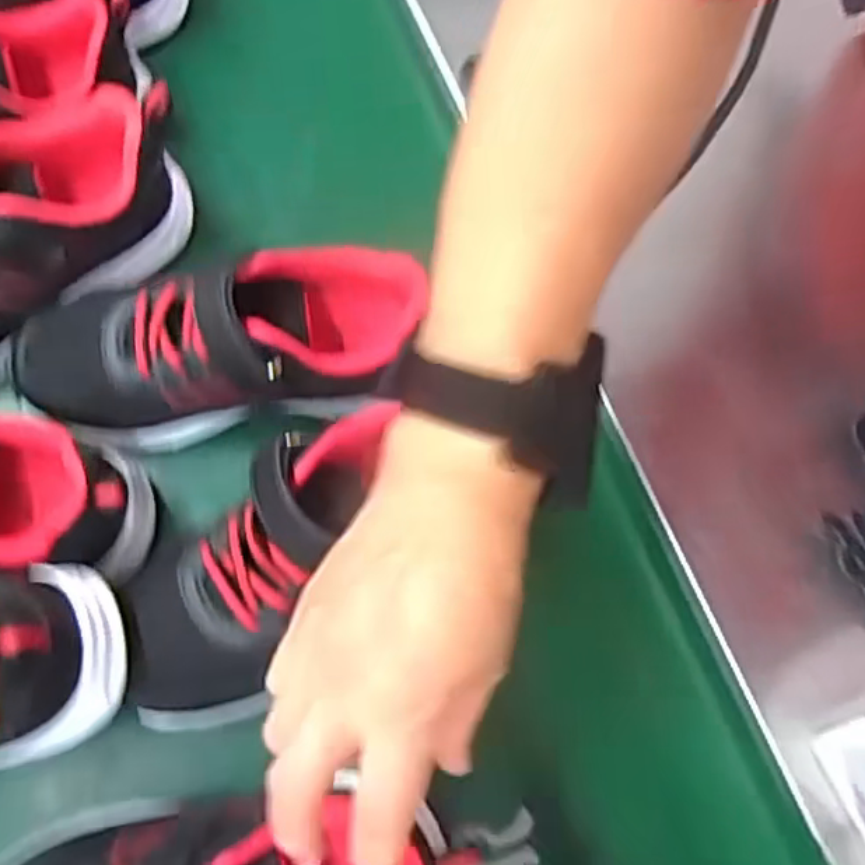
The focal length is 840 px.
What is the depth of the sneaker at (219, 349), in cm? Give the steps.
Opposite edges: (15, 394), (428, 299)
Real size parallel to the image plane: about 20.7 cm
Size in the image = sqrt((428 - 15)^2 + (394 - 299)^2) = 424 px
Depth = focal length * real size / size in the image = 840 * 20.7 / 424 = 41.0 cm
